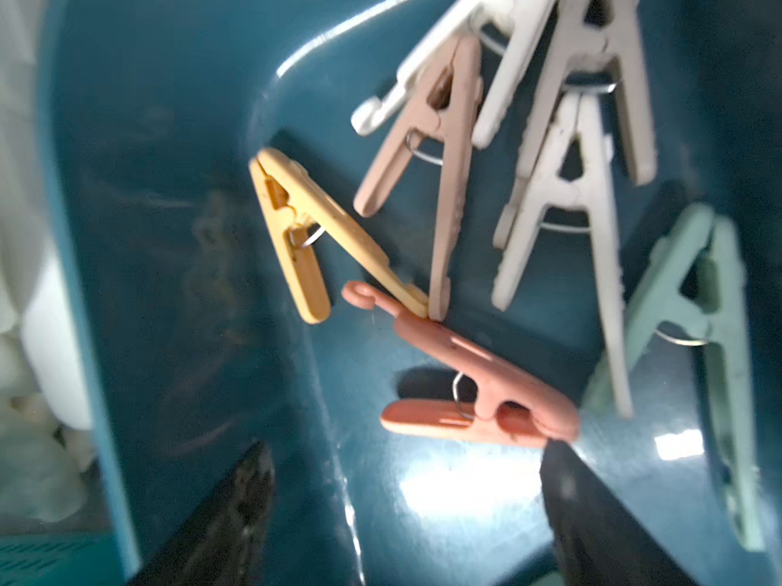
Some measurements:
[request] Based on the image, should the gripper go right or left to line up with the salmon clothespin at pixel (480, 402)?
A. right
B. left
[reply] A
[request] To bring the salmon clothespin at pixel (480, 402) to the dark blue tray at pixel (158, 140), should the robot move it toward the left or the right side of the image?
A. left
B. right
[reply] A
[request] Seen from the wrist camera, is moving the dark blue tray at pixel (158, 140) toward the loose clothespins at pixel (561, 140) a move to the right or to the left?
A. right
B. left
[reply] A
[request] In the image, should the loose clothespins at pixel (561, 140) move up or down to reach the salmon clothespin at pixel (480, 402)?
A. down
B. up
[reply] A
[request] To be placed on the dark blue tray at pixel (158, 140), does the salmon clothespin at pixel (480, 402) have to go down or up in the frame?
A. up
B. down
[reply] A
